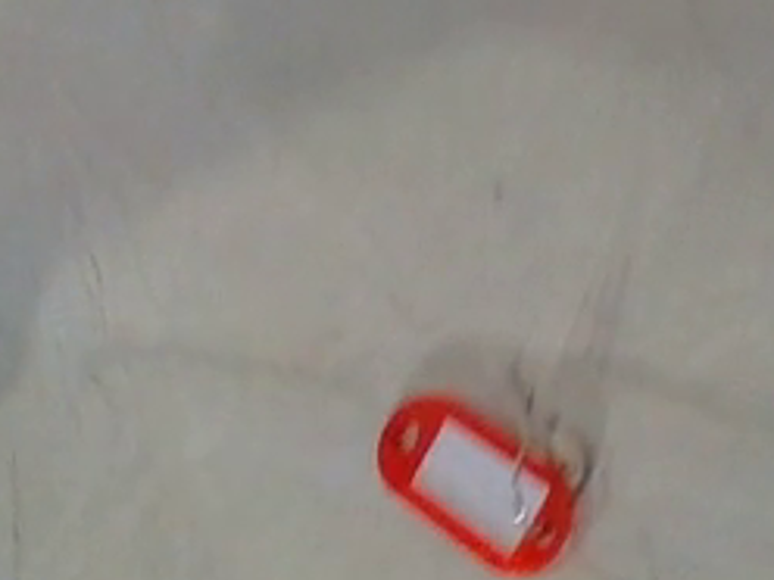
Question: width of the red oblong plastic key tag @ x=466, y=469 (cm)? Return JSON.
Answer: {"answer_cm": 2.3}

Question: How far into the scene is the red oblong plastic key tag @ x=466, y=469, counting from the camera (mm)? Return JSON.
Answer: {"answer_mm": 236}

